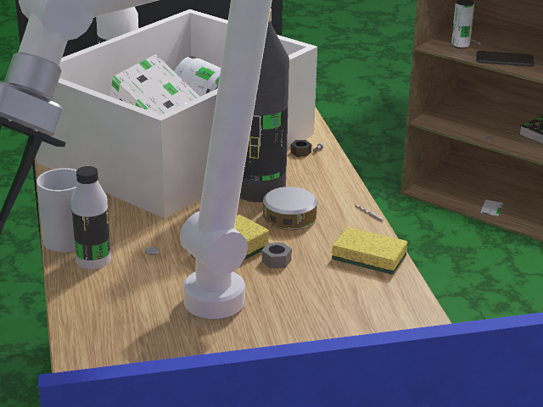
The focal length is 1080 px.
Q: what depth is the nut at (277, 255) at
A: Measured from the camera, the nut at (277, 255) is 1.58 m away.
Q: Depth of the point at (527, 157) from the viewer?
A: Along the camera's viewing axis, the point at (527, 157) is 3.04 m out.
Q: Need depth of the point at (418, 260) from the camera.
A: The point at (418, 260) lies at roughly 3.01 m from the camera.
